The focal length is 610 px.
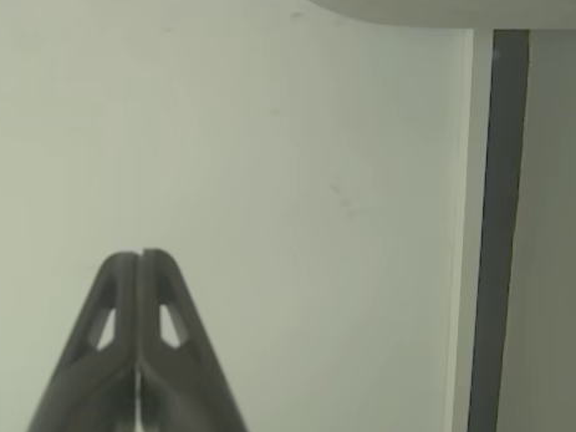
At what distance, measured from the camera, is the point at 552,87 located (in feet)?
2.156

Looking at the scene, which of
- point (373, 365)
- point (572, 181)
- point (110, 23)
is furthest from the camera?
point (373, 365)

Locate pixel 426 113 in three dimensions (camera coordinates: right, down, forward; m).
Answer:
(0.142, -0.109, 0.687)

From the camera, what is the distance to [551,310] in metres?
0.714

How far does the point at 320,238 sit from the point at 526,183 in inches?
8.86

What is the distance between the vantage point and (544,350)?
0.735m

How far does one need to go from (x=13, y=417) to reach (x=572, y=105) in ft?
2.137

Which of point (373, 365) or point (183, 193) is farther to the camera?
point (373, 365)

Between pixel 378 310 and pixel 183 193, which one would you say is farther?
pixel 378 310

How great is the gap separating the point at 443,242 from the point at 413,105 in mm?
166

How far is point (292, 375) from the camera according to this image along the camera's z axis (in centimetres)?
73.3

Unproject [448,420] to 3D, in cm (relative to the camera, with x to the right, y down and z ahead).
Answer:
(19.6, 25.7, 82.6)

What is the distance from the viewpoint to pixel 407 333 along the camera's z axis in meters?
0.769

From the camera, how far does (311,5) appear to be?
1.986 feet

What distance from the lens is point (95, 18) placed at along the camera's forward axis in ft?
1.759

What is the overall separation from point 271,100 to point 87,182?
20.3cm

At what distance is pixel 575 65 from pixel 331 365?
40.2cm

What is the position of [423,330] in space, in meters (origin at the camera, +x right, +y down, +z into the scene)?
(0.156, 0.136, 0.775)

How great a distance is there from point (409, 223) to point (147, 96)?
1.081 feet

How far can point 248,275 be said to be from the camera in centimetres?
67.2

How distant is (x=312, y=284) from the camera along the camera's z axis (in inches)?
27.70

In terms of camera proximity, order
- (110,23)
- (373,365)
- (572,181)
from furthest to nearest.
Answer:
1. (373,365)
2. (572,181)
3. (110,23)
